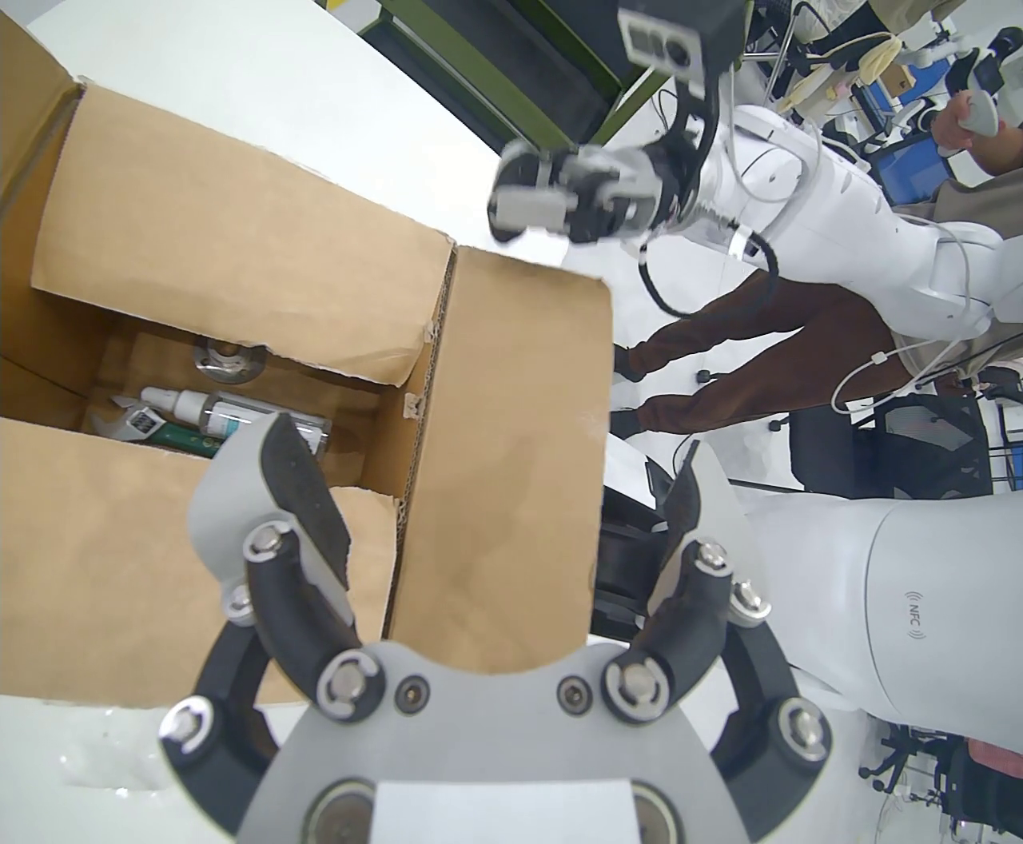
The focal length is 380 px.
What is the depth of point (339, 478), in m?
0.351
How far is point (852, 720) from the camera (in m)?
2.108
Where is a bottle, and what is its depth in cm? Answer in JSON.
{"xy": [218, 414], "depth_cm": 29.3}
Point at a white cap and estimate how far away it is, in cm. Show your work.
Pixel: (186, 405)
Opposite edges: (142, 390), (201, 409)
Apparent span = √((201 − 142)² + (409 − 390)²) = 62 px
Physical span ≈ 4.8 cm
Distance = focal length × physical span / apparent span = 380 × 4.8 / 62 = 29.4 cm
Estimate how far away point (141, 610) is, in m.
0.167
